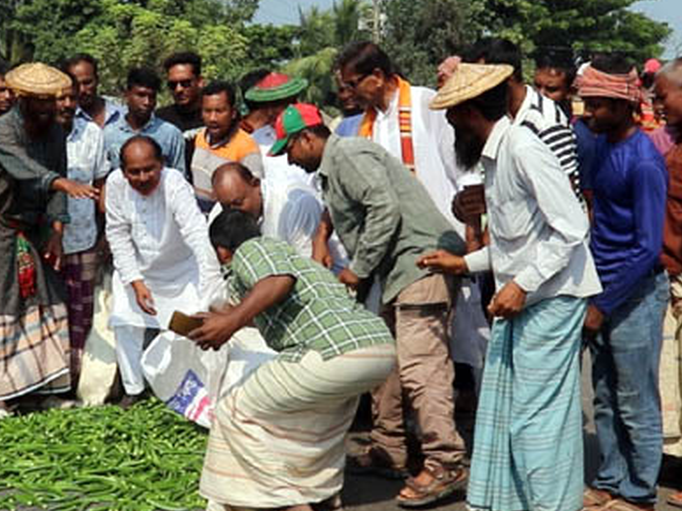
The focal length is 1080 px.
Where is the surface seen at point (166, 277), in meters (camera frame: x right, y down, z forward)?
(-1.13, 0.14, 6.91)

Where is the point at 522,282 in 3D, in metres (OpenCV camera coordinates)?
(0.78, 0.12, 4.75)

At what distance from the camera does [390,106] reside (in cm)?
652

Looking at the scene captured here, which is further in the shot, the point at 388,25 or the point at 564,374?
the point at 388,25

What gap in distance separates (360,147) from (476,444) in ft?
5.31

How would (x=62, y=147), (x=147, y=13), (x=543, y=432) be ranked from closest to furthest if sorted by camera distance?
(x=543, y=432) < (x=62, y=147) < (x=147, y=13)

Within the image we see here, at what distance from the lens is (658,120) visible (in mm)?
10924

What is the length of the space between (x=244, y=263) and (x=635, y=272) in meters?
1.81

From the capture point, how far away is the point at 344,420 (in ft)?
17.3

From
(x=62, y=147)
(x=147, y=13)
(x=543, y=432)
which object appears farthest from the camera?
(x=147, y=13)

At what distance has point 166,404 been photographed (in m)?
6.93

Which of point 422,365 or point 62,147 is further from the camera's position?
point 62,147

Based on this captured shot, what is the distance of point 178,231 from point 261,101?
3.83 feet

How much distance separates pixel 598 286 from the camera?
4.94 metres

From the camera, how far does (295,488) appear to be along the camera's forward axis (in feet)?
16.8

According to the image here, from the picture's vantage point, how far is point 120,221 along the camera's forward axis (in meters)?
6.78

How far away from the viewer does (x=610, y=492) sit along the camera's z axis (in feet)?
18.2

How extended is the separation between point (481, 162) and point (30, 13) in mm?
41480

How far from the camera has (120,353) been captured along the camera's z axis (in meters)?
7.17

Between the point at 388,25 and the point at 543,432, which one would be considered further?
the point at 388,25

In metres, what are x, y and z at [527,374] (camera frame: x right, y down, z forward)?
(0.82, 0.53, 4.89)

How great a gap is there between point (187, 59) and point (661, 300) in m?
4.04

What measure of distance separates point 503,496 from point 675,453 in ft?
4.39
